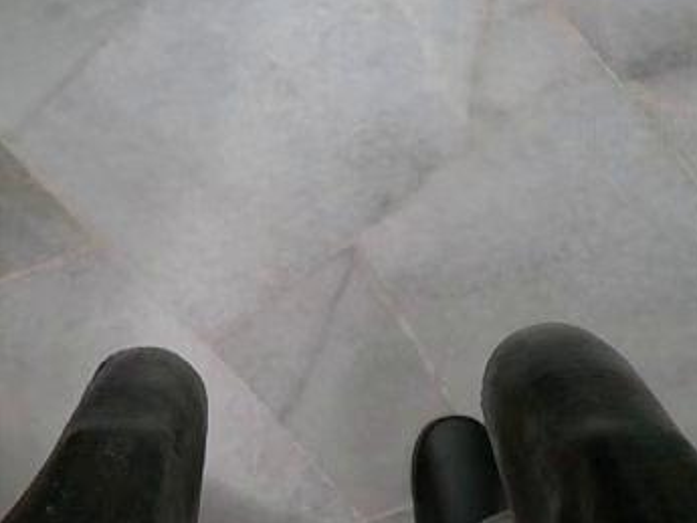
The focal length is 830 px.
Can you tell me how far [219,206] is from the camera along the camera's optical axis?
0.664 meters

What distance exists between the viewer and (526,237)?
0.651 m

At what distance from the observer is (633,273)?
64.5cm

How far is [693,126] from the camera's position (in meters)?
0.662

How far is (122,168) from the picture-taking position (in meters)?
0.674

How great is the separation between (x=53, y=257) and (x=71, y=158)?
0.274 feet

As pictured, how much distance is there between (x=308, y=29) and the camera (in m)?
0.683

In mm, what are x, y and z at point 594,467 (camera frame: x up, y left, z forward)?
(-18, -22, 72)

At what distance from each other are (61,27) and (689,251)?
1.763 feet

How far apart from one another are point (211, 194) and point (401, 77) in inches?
6.98

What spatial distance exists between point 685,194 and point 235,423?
390mm

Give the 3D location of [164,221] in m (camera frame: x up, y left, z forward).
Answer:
(0.032, 0.149, 0.664)

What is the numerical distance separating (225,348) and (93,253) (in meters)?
0.135

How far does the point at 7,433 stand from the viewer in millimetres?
647

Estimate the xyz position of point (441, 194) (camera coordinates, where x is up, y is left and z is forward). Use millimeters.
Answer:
(51, -72, 658)

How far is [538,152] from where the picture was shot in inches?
26.02

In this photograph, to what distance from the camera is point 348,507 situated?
62.5 cm

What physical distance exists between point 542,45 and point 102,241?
1.258ft
